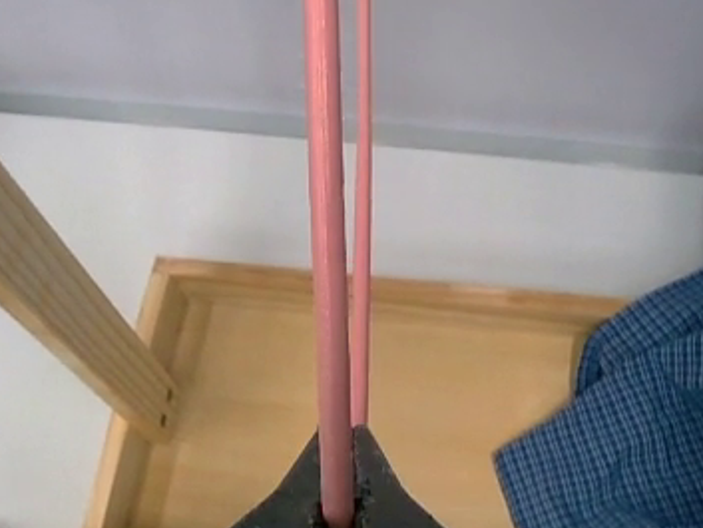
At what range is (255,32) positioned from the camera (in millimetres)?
687

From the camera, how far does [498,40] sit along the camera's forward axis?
0.642 metres

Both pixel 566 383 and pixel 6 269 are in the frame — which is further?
pixel 566 383

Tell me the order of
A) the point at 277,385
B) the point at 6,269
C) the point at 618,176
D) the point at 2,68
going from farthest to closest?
the point at 2,68, the point at 618,176, the point at 277,385, the point at 6,269

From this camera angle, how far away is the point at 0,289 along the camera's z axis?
372mm

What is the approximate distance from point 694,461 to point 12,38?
0.690 metres

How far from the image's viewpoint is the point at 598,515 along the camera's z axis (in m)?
0.537

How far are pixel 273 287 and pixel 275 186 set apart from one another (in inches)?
5.24

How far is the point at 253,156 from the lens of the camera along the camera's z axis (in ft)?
2.451

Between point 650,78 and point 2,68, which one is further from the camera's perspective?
point 2,68

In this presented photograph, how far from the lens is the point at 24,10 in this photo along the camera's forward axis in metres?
0.710

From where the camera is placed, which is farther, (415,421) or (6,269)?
(415,421)

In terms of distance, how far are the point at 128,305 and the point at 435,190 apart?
0.290 meters

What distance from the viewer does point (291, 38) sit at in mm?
685

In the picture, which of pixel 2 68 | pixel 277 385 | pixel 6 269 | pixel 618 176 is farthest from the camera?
pixel 2 68

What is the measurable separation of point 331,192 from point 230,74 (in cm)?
66.7

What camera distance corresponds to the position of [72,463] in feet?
2.009

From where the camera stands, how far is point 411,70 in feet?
2.258

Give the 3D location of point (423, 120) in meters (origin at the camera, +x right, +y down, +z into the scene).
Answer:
(0.067, -0.132, 0.742)

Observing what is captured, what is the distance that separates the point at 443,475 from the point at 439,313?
0.423ft

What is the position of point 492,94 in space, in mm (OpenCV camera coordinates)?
(124, -147, 698)

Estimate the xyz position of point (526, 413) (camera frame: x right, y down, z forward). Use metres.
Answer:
(0.137, 0.117, 0.600)

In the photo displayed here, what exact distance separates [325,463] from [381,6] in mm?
571
